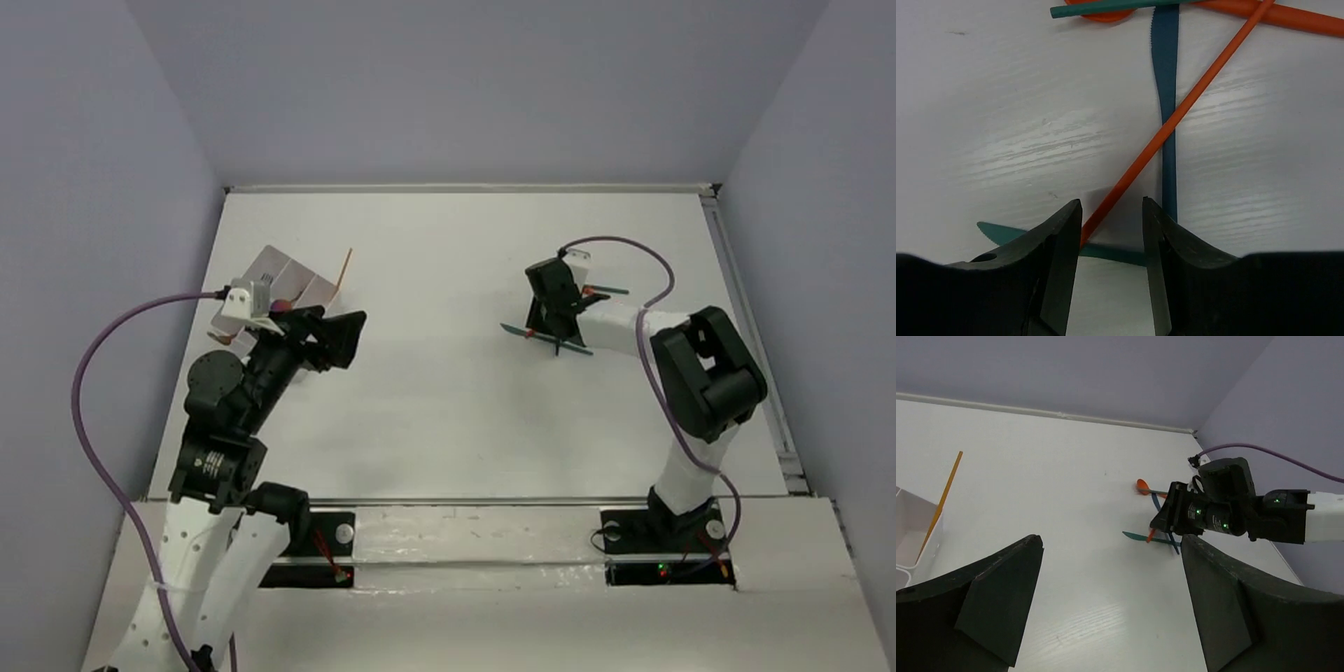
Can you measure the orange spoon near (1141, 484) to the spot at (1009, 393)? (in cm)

38.5 cm

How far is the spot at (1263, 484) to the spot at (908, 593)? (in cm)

94.4 cm

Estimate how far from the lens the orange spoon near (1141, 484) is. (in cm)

67.1 cm

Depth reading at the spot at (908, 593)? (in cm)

7.0 cm

